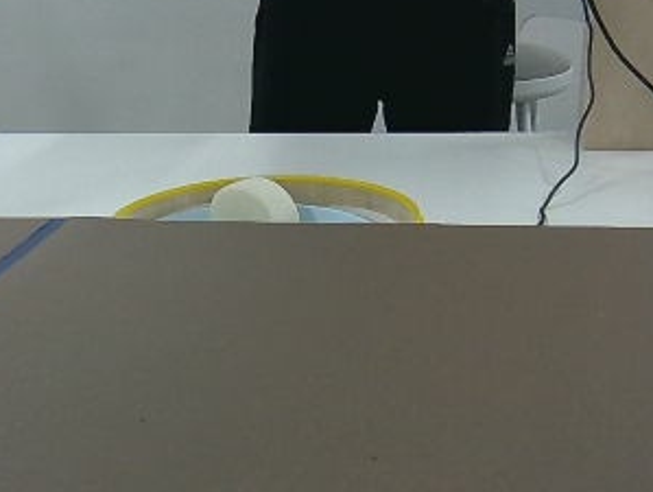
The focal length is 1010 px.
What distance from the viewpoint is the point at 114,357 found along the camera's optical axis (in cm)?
40.0

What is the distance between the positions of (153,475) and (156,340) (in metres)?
0.11

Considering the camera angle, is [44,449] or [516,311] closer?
[44,449]

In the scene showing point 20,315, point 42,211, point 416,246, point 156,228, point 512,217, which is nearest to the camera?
point 20,315

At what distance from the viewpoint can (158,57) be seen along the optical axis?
248.8 cm

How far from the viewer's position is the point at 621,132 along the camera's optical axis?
1109 mm

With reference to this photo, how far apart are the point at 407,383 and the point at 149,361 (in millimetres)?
102

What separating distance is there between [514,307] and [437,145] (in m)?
0.76

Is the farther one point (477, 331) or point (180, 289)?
point (180, 289)

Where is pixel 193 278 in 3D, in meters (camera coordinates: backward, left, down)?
(-0.482, 0.064, 0.016)

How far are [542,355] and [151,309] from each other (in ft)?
0.56

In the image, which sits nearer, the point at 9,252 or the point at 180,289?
the point at 180,289

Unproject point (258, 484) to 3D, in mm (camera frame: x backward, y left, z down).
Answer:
(-308, 21, 74)

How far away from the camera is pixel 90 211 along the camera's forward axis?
97.0 centimetres

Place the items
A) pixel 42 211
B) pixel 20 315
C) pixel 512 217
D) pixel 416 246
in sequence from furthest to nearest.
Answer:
pixel 42 211
pixel 512 217
pixel 416 246
pixel 20 315

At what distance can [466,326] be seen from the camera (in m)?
0.42

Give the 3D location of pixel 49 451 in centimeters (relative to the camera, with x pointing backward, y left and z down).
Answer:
(-33.1, 9.2, 6.8)

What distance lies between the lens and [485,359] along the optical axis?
0.39 meters

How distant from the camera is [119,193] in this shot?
102.7cm

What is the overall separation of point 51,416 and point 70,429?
0.044 ft

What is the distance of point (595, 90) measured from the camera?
1101 mm

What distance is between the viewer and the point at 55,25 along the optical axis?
248.3cm

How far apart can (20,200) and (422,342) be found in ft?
2.31
